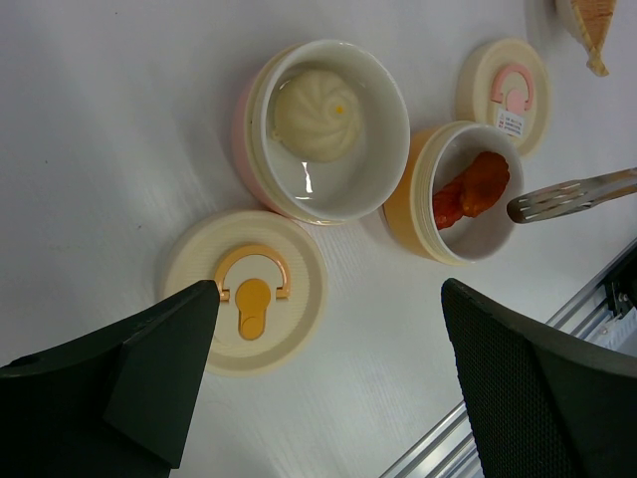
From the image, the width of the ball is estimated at 6 cm.
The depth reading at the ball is 24 cm.
